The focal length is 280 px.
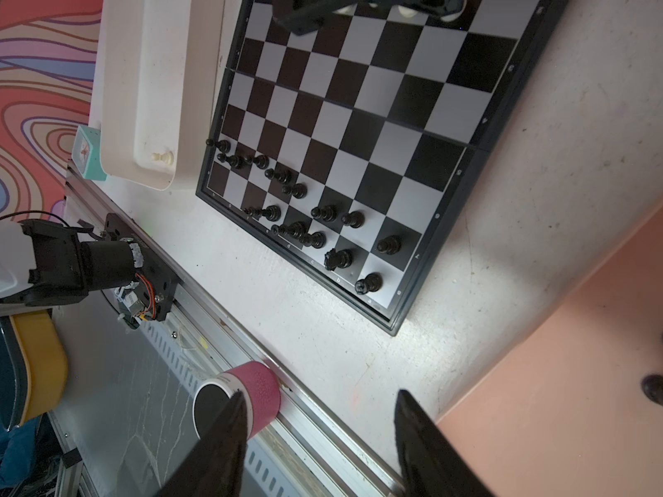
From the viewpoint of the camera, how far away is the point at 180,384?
1.186 feet

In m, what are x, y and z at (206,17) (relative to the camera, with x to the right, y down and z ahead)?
(-0.129, -0.222, 0.279)

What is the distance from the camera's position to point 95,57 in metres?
0.496

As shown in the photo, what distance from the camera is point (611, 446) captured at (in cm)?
16.0

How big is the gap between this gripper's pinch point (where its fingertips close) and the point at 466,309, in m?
0.140

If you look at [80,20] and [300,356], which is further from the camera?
[80,20]

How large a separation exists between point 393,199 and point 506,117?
75mm

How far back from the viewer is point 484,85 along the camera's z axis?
0.542 feet

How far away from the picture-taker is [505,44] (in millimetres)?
159

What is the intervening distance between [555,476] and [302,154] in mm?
261

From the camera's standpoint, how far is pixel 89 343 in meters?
0.506

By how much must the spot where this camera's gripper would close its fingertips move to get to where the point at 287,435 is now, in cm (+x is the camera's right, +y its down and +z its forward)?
(-3.9, 12.6, 18.4)

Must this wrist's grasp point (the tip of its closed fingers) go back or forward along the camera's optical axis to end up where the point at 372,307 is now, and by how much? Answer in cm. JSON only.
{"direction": "forward", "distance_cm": 11.3}

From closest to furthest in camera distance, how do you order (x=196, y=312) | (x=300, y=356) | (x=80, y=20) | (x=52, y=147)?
(x=300, y=356) → (x=196, y=312) → (x=80, y=20) → (x=52, y=147)

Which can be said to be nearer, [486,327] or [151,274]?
[486,327]

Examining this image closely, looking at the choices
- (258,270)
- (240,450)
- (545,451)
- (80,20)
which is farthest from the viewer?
(80,20)

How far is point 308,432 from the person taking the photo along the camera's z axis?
0.266m

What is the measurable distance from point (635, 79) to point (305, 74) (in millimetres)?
199

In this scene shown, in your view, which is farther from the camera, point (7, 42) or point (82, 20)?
point (82, 20)

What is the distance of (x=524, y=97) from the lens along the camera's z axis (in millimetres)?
173

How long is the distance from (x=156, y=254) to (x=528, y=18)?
43.5 cm

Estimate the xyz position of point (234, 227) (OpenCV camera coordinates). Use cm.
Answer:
(-10.8, -2.2, 30.3)

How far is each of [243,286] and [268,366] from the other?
8.3 cm

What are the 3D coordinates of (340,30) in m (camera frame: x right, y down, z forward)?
(0.006, -0.152, 0.207)

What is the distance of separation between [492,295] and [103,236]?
0.531 metres

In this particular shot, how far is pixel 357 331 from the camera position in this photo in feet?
0.774

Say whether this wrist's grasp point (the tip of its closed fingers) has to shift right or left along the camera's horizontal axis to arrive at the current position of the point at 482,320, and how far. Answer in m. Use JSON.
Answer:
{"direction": "right", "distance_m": 0.105}
